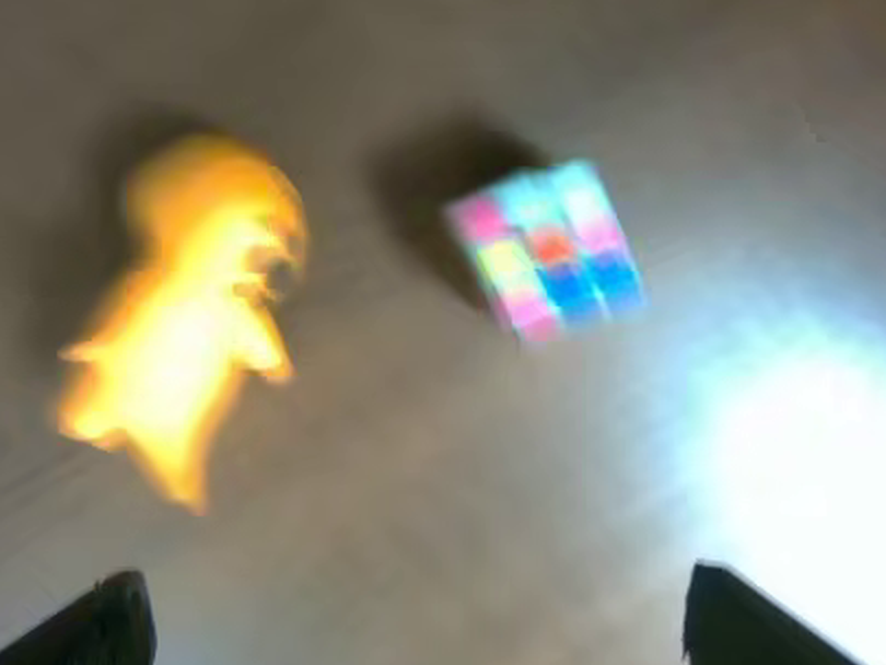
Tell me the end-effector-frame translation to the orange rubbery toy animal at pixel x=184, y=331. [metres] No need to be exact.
Move the gripper 0.09 m to the left, 0.04 m down and 0.20 m forward.
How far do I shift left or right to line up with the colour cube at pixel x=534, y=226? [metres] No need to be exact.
Best guess: 0.05 m to the right.
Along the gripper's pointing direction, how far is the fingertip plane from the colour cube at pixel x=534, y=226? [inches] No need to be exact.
Around 8 in to go.
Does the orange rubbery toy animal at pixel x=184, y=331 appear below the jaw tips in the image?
No.
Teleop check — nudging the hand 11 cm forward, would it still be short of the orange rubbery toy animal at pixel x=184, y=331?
Yes.
